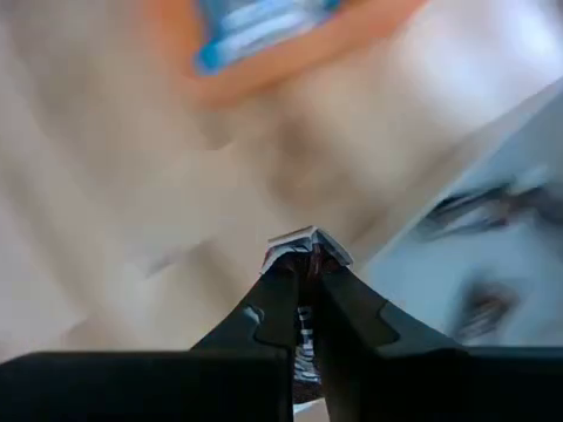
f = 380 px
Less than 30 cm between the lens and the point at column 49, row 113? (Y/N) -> Y.
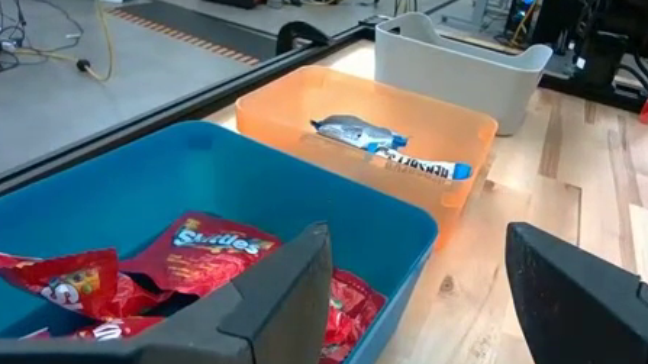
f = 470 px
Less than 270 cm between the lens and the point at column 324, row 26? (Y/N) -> N.
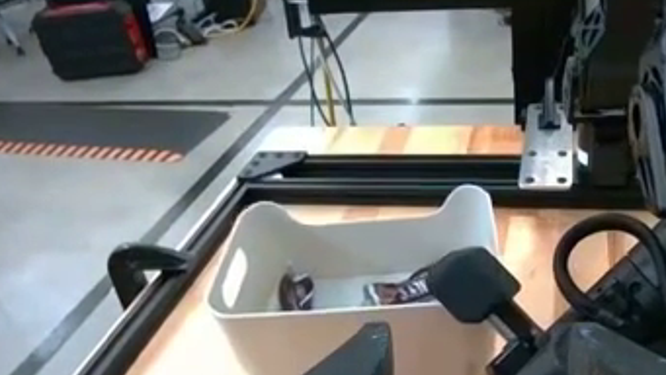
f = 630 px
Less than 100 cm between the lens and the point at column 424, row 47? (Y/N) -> N.
